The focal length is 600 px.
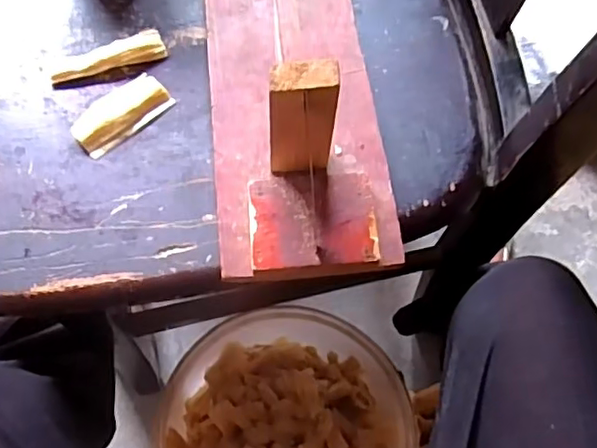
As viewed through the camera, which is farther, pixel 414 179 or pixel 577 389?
pixel 414 179

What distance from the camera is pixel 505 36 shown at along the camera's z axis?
46.7 centimetres

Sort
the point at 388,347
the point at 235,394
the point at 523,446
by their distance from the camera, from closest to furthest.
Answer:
the point at 523,446 < the point at 235,394 < the point at 388,347

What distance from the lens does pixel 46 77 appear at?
1.523 feet

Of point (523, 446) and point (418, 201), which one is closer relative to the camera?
point (523, 446)

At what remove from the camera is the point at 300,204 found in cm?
39.3

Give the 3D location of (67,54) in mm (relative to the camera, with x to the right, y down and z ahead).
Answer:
(-183, -134, 473)

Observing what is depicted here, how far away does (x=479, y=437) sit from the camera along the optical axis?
347mm

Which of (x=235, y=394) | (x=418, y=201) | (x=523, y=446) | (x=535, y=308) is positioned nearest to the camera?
(x=523, y=446)

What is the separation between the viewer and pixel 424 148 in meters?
0.44

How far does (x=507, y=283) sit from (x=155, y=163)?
0.26 m

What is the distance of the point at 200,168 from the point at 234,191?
3.9 cm

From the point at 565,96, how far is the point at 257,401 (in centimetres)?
40.5

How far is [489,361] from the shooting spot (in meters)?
0.36

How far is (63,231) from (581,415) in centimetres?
33.8

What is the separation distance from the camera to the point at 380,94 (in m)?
0.46

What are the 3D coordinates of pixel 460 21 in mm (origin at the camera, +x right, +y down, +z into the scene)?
(135, -169, 506)

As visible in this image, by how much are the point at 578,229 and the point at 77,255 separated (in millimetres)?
728

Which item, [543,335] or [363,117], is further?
[363,117]

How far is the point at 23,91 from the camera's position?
45.8cm

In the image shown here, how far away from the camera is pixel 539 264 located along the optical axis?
0.40 metres

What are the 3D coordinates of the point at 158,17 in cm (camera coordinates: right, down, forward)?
(-11.5, -16.9, 49.1)

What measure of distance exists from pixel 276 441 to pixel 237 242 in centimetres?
26.9
